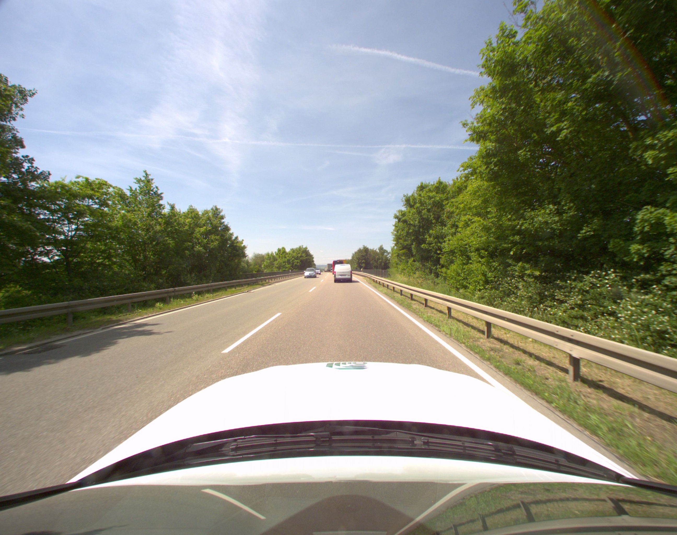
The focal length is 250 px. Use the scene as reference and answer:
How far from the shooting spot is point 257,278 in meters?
24.5

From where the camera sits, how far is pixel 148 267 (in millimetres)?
16887

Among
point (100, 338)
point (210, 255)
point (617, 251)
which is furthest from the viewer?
point (210, 255)

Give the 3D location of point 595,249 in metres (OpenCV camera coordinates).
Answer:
(5.87, -0.37, 5.90)

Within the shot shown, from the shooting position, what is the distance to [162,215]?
53.7 ft

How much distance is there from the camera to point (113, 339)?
5.70m

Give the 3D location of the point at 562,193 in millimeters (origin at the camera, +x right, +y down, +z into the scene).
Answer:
(5104, -1652, 5893)

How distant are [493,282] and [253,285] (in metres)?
18.1

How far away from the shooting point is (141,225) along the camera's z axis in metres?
14.6

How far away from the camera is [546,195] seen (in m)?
6.55

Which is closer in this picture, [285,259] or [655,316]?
[655,316]

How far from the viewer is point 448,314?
7.39 metres

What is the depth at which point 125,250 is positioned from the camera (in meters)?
13.5

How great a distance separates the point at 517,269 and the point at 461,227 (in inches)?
298

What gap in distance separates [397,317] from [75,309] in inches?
369

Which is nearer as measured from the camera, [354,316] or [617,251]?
[617,251]

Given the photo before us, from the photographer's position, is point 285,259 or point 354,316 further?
point 285,259

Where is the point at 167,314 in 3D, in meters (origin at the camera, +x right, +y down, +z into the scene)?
(-6.28, 1.71, 9.06)

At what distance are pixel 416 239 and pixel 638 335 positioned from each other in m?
15.8

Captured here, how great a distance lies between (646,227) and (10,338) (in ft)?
46.6

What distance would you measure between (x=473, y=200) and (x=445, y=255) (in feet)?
14.1

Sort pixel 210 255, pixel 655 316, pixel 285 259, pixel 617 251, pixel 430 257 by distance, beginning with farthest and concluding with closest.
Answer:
1. pixel 285 259
2. pixel 210 255
3. pixel 430 257
4. pixel 617 251
5. pixel 655 316

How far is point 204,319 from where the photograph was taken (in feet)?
26.3
